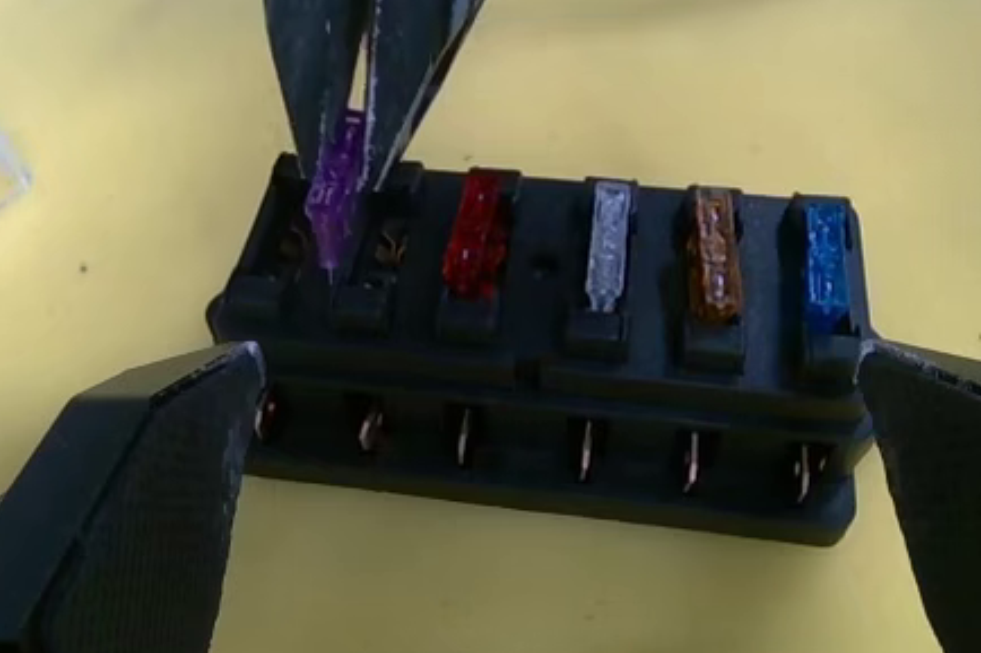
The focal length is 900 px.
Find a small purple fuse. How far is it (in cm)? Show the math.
Pixel: (342, 157)
Endpoints: (317, 259), (352, 110)
Apparent size = √((352 − 317)² + (259 − 110)²) = 153 px
Actual size ≈ 2.0 cm
Distance from the camera = focal length × actual size ÷ apparent size = 900 × 2.0 ÷ 153 = 11.8 cm
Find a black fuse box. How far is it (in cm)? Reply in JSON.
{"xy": [523, 398], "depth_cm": 12.3}
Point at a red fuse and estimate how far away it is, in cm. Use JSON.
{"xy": [471, 267], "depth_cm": 12.2}
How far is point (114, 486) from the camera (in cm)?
6.6
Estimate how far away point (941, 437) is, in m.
0.084
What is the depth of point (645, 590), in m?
0.128
